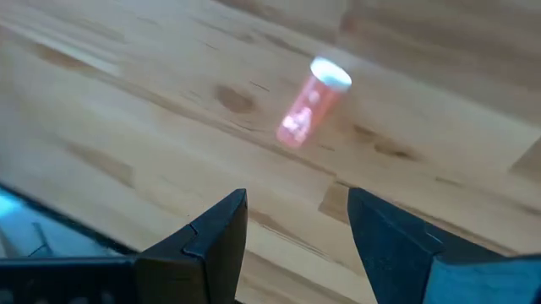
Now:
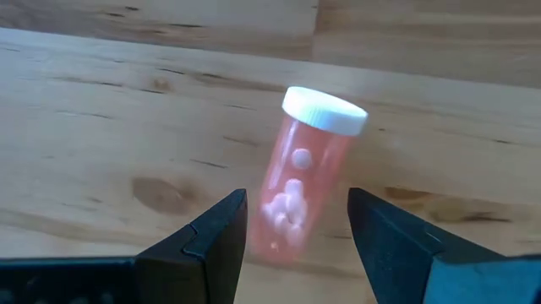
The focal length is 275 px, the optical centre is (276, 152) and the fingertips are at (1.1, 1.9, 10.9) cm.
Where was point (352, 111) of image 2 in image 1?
[346, 79]
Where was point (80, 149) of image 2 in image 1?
[192, 61]
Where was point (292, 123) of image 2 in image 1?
[312, 77]
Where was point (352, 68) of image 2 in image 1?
[355, 57]
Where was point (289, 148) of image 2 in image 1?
[308, 90]
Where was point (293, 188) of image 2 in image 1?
[305, 111]
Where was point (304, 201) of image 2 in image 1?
[309, 120]
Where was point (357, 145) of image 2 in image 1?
[344, 98]
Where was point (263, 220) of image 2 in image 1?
[285, 125]
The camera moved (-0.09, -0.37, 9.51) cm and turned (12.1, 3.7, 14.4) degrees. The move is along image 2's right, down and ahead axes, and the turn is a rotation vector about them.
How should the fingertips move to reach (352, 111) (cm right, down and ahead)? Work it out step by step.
Match in image 1: (346, 79)
Lens distortion: small
Without the rotation = (346, 79) rotated by (-12.1, -3.7, -14.4) degrees = (313, 127)
Parallax in x = 313 − 352 = -39 px
Pixels from centre = 313 − 276 = 37 px
Depth = (focal length × move right − pixels from centre × move ahead) / parallax = (275 × (-0.09) − 37 × 9.51) / (-39) = (-24.75 − 351.87) / (-39) = -376.62 / (-39) = 9.7 cm
Right of the camera = (x − centre x) × depth / focal length = (352 − 276) × 9.7 / 275 = 2.7 cm
Down from the camera = (y − centre y) × depth / focal length = (111 − 152) × 9.7 / 275 = -1.4 cm
From the fingertips = (right, down, depth) − fingertips = (2.7, -1.4, 9.7) − (1.1, 1.9, 10.9) = (1.6, -3.3, -1.2) cm
Between the fingers? no
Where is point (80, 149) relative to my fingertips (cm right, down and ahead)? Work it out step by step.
Match in image 1: (192, 61)
Lens distortion: small
Without the rotation = (192, 61) rotated by (-12.1, -3.7, -14.4) degrees = (163, 145)
Parallax in x = 163 − 80 = 83 px
Pixels from centre = 163 − 276 = -113 px
Depth = (focal length × move right − pixels from centre × move ahead) / parallax = (275 × (-0.09) − (-113) × 9.51) / 83 = (-24.75 − (-1074.63)) / 83 = 1049.88 / 83 = 12.6 cm
Right of the camera ≈ -9.1 cm
Down from the camera ≈ -0.2 cm
From the fingertips = (right, down, depth) − fingertips = (-9.1, -0.2, 12.6) − (1.1, 1.9, 10.9) = (-10.2, -2.1, 1.7) cm
Between the fingers? no
